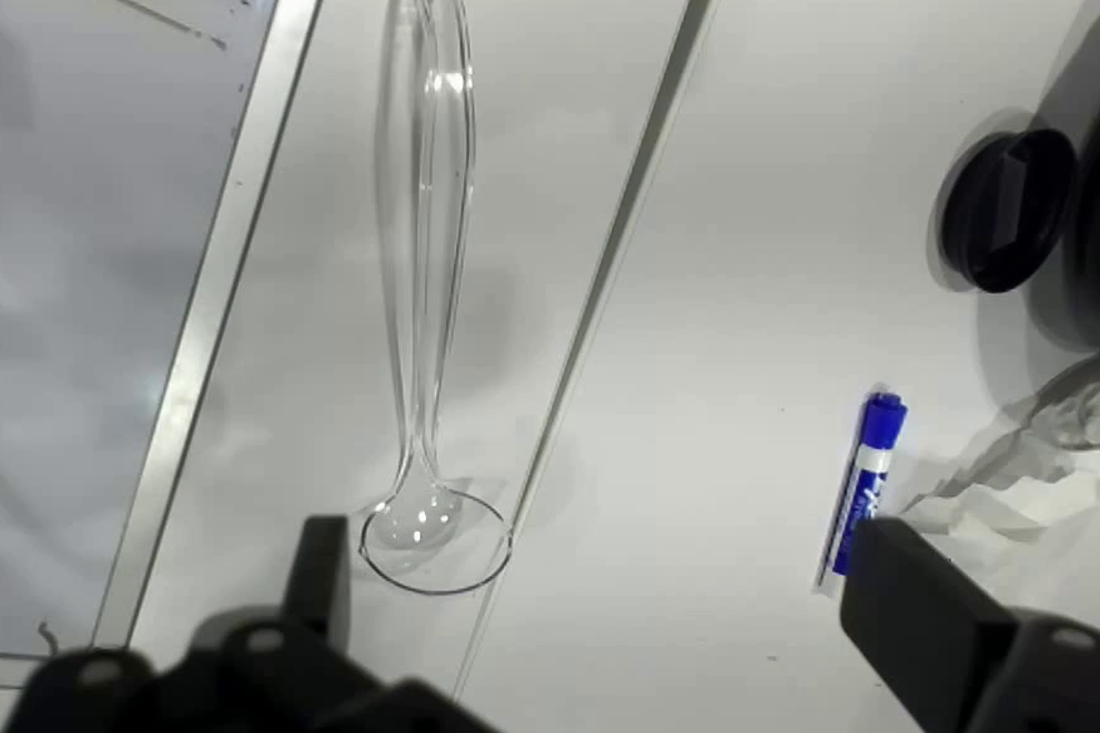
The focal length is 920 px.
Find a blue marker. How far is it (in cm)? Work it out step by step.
Pixel: (863, 483)
Edges: (833, 581), (891, 393)
Apparent size = √((891 − 833)² + (581 − 393)²) = 197 px
Physical size ≈ 11.2 cm
Distance from the camera = focal length × physical size / apparent size = 920 × 11.2 / 197 = 52.3 cm
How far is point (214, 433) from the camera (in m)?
0.322
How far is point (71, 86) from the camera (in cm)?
26.0
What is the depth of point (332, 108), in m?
0.301
